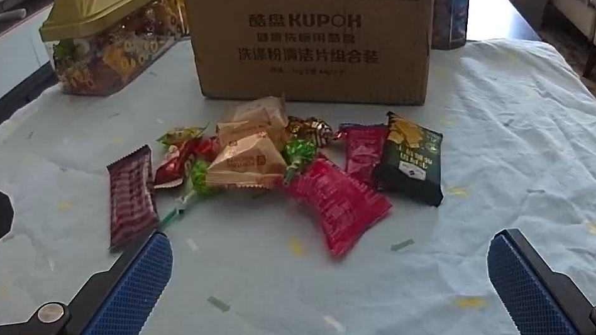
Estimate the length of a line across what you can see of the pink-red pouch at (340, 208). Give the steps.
Physical size ≈ 5.6 cm
Edge pixels: (303, 171), (364, 232)
Apparent size = √((364 - 303)² + (232 - 171)²) = 86 px
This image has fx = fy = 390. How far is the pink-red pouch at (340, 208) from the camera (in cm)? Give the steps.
Depth = focal length · physical size / apparent size = 390 · 5.6 / 86 = 25.4 cm
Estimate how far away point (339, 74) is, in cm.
36.2
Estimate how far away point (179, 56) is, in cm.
50.1
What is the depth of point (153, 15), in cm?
48.8
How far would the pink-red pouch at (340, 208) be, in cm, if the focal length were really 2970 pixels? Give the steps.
Depth = focal length · physical size / apparent size = 2970 · 5.6 / 86 = 193.4 cm
